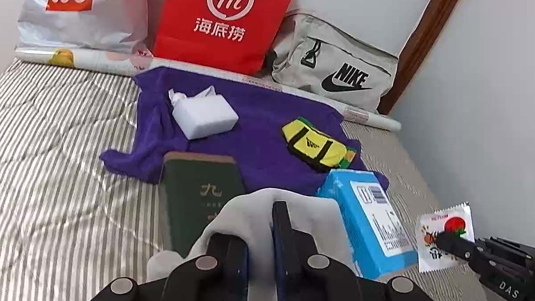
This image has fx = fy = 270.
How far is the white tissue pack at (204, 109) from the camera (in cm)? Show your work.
Physical size ~ 8.5 cm
Opposite edges: (172, 116), (230, 105)
Size in pixels = sqrt((230 - 172)**2 + (116 - 105)**2) = 59 px
Depth = focal length * physical size / size in pixels = 270 * 8.5 / 59 = 38.9 cm
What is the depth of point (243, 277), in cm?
7.4
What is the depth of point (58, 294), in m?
0.161
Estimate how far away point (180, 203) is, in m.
0.223
